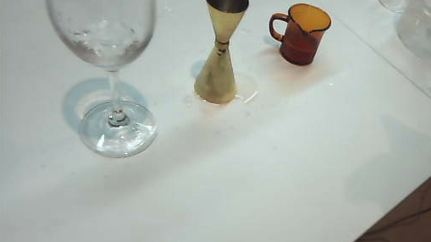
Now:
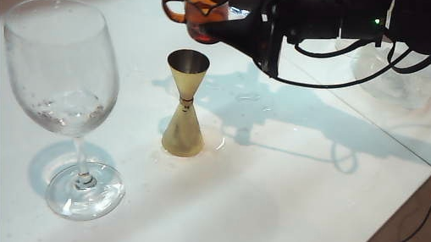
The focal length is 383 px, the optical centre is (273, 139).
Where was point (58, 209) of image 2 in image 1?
[92, 144]
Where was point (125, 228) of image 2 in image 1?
[156, 168]
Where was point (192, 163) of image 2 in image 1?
[224, 111]
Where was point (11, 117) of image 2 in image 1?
[46, 50]
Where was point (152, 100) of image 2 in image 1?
[186, 43]
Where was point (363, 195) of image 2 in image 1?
[397, 157]
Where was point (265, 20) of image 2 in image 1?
moved
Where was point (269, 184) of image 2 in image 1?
[301, 138]
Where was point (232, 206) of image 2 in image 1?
[262, 156]
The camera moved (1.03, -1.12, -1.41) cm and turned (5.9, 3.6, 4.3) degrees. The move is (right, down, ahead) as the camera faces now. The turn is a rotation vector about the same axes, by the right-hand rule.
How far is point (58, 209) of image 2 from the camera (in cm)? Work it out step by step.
Same point in image 1: (92, 144)
Lens distortion: small
With the camera's turn undone = (92, 144) rotated by (-5.9, -3.6, -4.3) degrees = (62, 200)
Parallax in y = 200 - 209 = -9 px, too small to triangulate
Estimated depth ≈ 38.3 cm
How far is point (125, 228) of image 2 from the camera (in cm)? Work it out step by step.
Same point in image 1: (156, 168)
Lens distortion: small
With the camera's turn undone = (156, 168) rotated by (-5.9, -3.6, -4.3) degrees = (131, 219)
Parallax in y = 219 - 228 = -9 px, too small to triangulate
Estimated depth ≈ 38.8 cm
